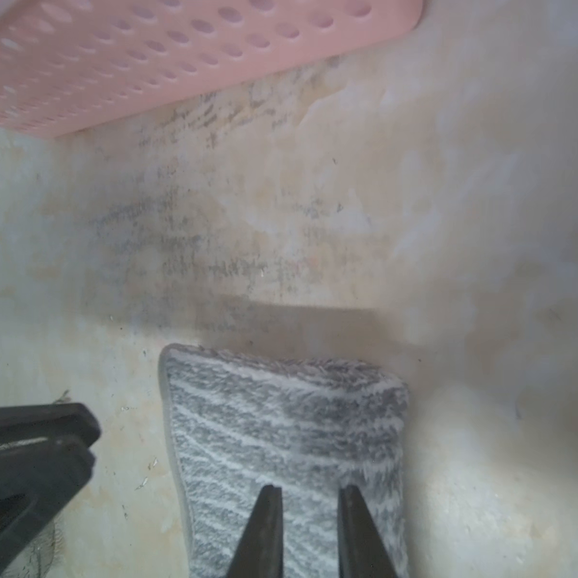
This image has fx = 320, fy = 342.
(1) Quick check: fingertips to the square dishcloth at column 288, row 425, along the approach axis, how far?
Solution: 0.023 meters.
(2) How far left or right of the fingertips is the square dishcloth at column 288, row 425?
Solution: Left 0.012 meters.
